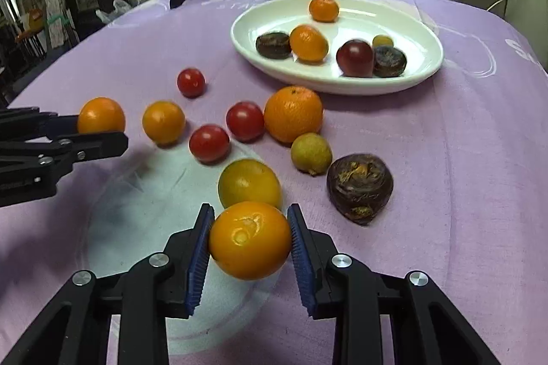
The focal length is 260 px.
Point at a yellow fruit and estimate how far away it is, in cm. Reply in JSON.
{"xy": [246, 178], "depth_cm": 15.1}
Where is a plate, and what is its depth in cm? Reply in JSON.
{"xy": [361, 18], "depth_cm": 33.5}
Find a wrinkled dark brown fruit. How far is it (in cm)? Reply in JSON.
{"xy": [359, 182], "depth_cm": 14.6}
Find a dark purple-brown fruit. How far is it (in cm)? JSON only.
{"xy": [355, 57], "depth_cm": 21.9}
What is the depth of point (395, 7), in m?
0.353
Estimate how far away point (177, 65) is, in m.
0.316
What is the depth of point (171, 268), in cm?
7.3
